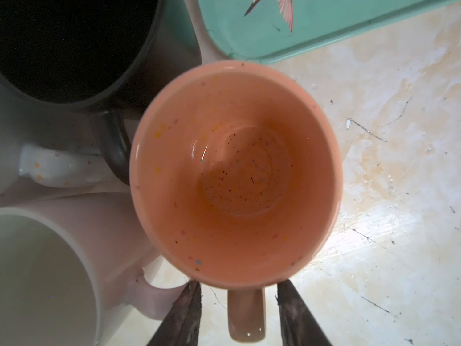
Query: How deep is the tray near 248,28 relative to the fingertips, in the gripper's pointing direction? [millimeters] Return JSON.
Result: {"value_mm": 137}
